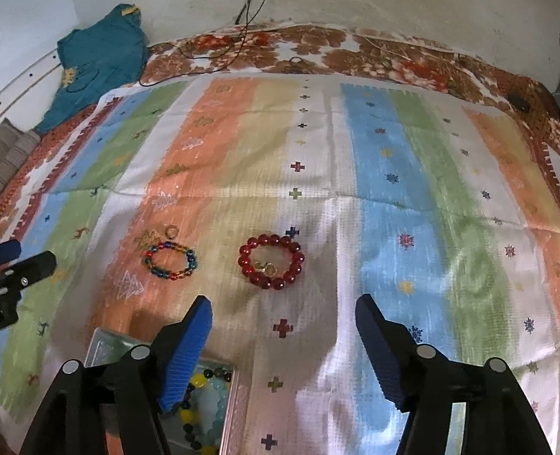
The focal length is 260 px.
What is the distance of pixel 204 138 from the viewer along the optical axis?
17.23 inches

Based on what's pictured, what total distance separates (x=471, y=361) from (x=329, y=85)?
60.9 centimetres

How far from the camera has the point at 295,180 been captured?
360 mm

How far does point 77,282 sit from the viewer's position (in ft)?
0.90

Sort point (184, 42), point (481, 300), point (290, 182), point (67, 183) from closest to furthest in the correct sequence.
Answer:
point (481, 300)
point (290, 182)
point (67, 183)
point (184, 42)

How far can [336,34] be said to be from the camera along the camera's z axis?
66.9cm

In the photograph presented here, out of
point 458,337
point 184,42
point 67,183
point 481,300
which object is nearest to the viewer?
point 458,337

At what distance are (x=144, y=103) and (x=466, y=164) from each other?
2.448 feet

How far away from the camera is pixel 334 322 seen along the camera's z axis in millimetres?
244

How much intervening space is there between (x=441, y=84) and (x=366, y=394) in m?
0.79

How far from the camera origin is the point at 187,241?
12.48 inches

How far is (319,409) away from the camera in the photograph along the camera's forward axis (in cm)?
18.7

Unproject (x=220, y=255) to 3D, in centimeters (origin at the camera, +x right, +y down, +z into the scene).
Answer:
(-7.1, 3.3, 30.3)

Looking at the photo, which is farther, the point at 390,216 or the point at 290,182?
the point at 290,182

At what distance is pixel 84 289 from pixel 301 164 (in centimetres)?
35.6

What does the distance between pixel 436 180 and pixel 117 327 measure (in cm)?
49.2

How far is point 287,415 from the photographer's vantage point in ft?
0.61

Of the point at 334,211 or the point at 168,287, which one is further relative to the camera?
the point at 334,211

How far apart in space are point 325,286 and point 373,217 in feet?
0.37

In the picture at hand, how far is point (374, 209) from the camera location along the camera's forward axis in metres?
0.32

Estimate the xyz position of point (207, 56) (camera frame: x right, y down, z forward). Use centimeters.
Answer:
(-23.4, -54.4, 68.6)

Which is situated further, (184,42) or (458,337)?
(184,42)

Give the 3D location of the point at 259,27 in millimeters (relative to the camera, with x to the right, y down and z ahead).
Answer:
(-79, -711, 733)
